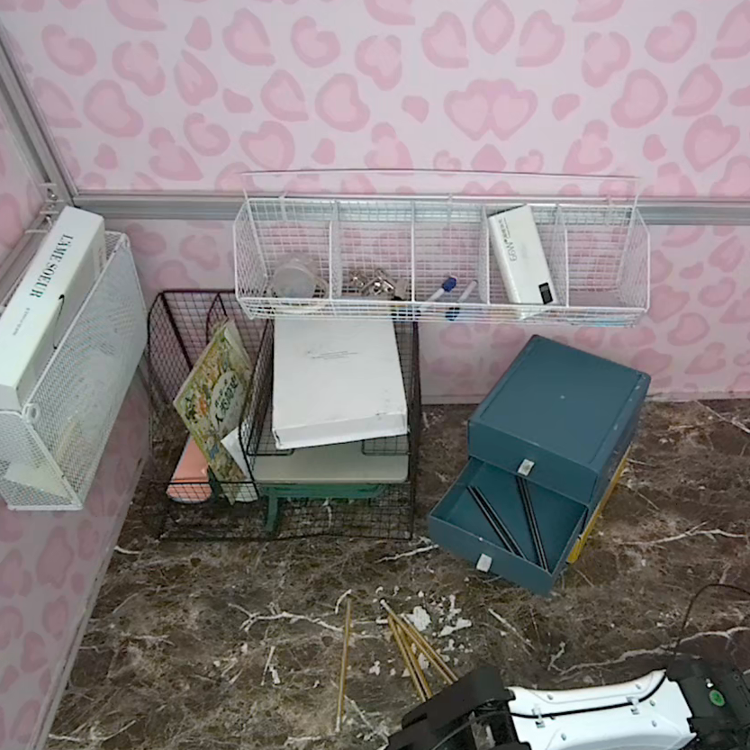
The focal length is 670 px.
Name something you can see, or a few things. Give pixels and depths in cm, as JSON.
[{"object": "black pencils in drawer", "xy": [501, 533], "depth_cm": 95.1}, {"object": "white small box", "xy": [515, 230], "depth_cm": 92.6}, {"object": "green stool frame", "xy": [272, 492], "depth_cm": 97.7}, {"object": "white paper stack", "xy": [333, 384], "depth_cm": 90.4}, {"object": "black wire file rack", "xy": [260, 427], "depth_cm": 94.9}, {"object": "colorful picture book", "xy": [211, 402], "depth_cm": 100.0}]
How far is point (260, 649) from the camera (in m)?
0.936
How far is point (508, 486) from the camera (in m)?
0.996
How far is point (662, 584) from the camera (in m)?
0.993
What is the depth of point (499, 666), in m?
0.914
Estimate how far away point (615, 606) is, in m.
0.971
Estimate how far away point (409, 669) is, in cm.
91.1
